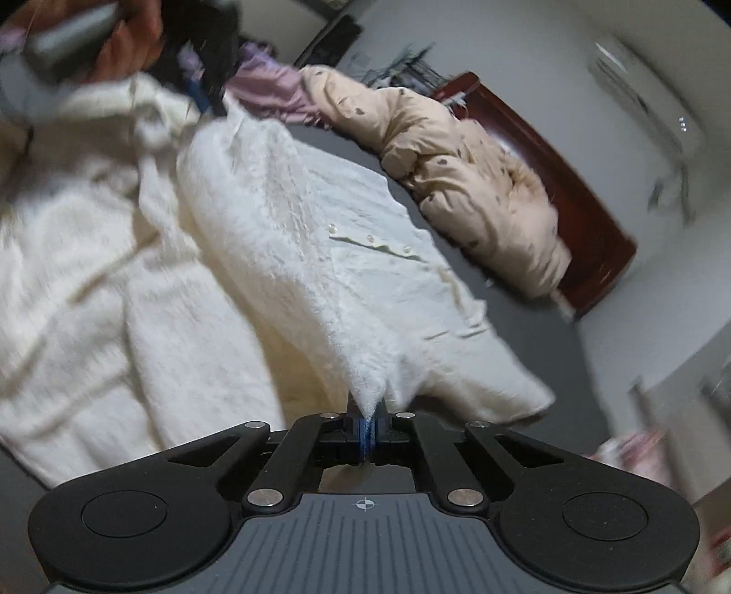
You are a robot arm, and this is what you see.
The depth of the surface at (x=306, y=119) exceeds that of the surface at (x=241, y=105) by 16.0 centimeters.
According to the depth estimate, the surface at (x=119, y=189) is 18.2 centimeters from the camera.
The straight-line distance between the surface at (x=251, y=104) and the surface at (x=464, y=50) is 201.4 centimeters.
